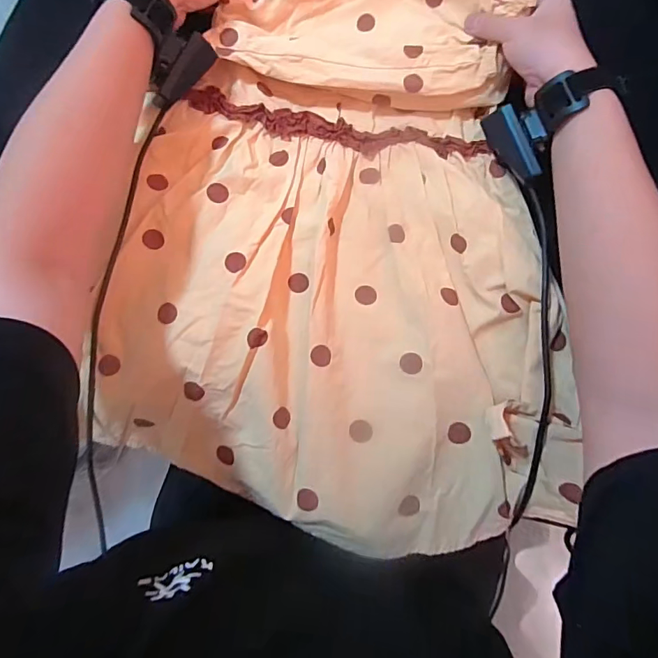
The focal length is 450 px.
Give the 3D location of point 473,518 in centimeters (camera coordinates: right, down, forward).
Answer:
(11.8, 15.2, 40.6)

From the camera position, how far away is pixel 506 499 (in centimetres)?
40.7

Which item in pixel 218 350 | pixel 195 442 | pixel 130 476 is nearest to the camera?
pixel 218 350

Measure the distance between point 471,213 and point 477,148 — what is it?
0.07 meters

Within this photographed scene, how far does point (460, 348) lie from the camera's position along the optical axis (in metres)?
0.39

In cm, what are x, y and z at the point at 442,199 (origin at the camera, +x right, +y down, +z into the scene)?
(10.3, -11.9, 40.3)

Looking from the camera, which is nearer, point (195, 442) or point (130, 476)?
point (195, 442)

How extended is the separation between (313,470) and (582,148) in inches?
13.06

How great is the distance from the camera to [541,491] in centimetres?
40.5

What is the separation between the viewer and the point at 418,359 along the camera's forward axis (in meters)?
0.39

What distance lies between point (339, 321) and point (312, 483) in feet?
0.44

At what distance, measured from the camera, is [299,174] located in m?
0.41

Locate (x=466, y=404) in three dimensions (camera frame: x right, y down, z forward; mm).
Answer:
(114, 60, 397)

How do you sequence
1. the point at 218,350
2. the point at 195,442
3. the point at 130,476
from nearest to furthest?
the point at 218,350, the point at 195,442, the point at 130,476

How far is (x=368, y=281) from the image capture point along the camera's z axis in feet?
1.35

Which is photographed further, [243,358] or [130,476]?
[130,476]

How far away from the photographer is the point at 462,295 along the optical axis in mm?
410

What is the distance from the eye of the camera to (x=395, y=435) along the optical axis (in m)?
0.39

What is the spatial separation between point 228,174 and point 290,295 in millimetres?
123

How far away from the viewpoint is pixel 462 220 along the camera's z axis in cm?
39.9

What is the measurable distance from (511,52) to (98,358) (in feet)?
1.45

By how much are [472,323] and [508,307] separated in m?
0.03
